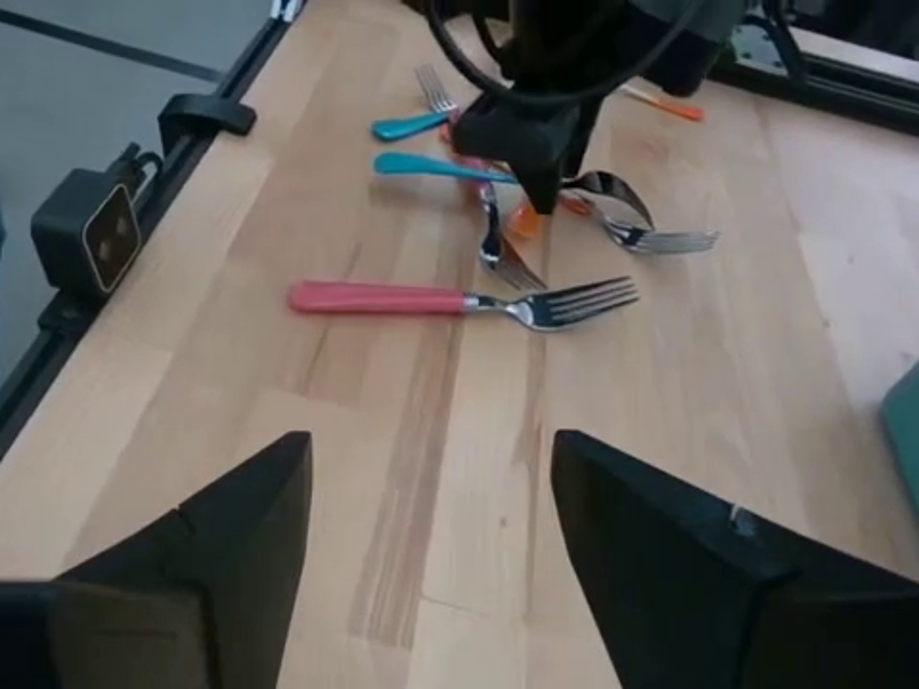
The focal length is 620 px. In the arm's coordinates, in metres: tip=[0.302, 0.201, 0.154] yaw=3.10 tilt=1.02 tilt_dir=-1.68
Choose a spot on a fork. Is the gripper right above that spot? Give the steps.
Fork: pixel (548, 312)
Where the gripper would land: (352, 653)
Error right in the image: about 0.108 m
Error up in the image: about 0.184 m
Image right, in the arm's axes = (cos(yaw), sin(yaw)) = (cos(3.10), sin(3.10)) = (-0.999, 0.042)
Image up, in the arm's axes = (-sin(yaw), cos(yaw)) = (-0.042, -0.999)
Move = error right * image right + error up * image up = 0.108 * (-0.999, 0.042) + 0.184 * (-0.042, -0.999) = (-0.116, -0.179) m
Goal = tip + move = (0.302, 0.201) + (-0.116, -0.179) = (0.186, 0.022) m
Length of the move = sqrt((-0.116)^2 + (-0.179)^2) = 0.213 m
Lined up (within 0.02 m)? 0.213 >= 0.02, so no
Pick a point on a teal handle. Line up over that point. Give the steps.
Teal handle: pixel (391, 131)
Where the gripper would land: (352, 653)
Error right in the image: about 0.017 m
Error up in the image: about 0.339 m
Image right, in the arm's axes = (cos(yaw), sin(yaw)) = (cos(3.10), sin(3.10)) = (-0.999, 0.042)
Image up, in the arm's axes = (-sin(yaw), cos(yaw)) = (-0.042, -0.999)
Move = error right * image right + error up * image up = 0.017 * (-0.999, 0.042) + 0.339 * (-0.042, -0.999) = (-0.031, -0.338) m
Goal = tip + move = (0.302, 0.201) + (-0.031, -0.338) = (0.271, -0.137) m
Length of the move = sqrt((-0.031)^2 + (-0.338)^2) = 0.339 m
Already lined up (within 0.02 m)? 0.339 >= 0.02, so no
